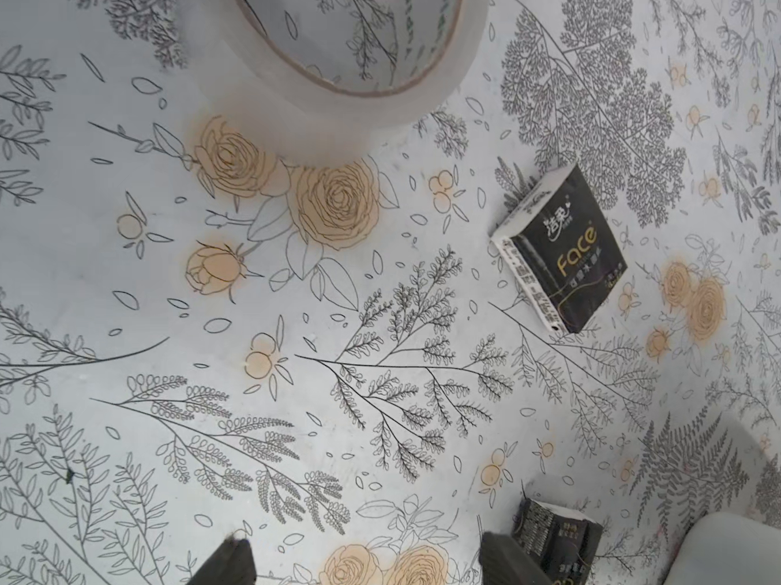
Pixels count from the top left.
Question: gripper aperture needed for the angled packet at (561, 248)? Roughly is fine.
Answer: Measured across, the angled packet at (561, 248) comes to 2 inches.

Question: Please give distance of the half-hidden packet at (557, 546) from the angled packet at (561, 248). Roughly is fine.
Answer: The straight-line distance between the half-hidden packet at (557, 546) and the angled packet at (561, 248) is 6 inches.

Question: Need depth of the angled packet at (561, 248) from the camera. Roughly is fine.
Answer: Seen from the camera, the angled packet at (561, 248) lies at a depth of 7 inches.

